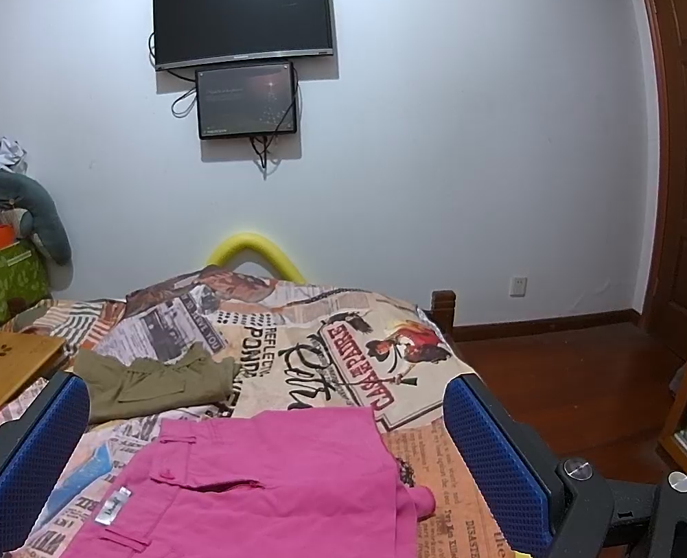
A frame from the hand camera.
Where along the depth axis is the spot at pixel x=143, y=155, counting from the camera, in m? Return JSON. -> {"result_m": 1.6}
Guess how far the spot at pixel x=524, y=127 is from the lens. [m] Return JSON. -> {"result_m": 1.7}
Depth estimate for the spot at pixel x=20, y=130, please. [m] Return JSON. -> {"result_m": 1.5}
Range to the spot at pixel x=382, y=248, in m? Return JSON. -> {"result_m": 1.8}
